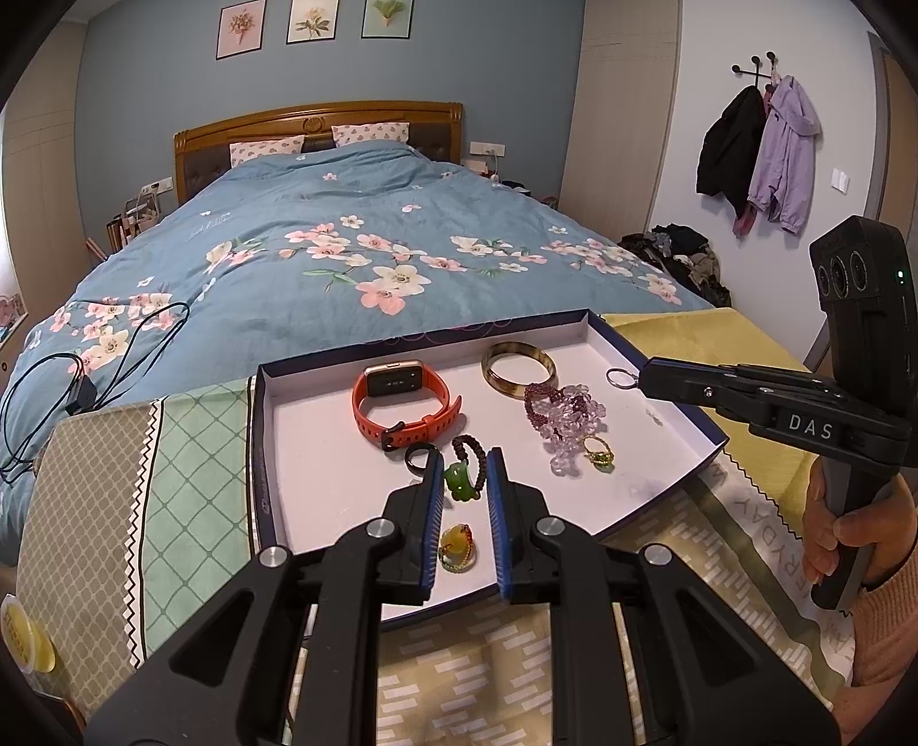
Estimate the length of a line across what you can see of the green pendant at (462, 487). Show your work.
Real span ≈ 1.5 cm
Opposite edges: (452, 464), (468, 501)
Span in pixels = √((468 − 452)² + (501 − 464)²) = 40 px
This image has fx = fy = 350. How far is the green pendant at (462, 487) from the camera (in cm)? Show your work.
Depth = focal length × real span ÷ span in pixels = 350 × 1.5 ÷ 40 = 13.1 cm
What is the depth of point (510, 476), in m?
0.212
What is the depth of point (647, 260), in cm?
150.4
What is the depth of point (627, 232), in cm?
192.3
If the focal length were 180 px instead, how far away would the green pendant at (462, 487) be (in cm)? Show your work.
Depth = focal length × real span ÷ span in pixels = 180 × 1.5 ÷ 40 = 6.8 cm
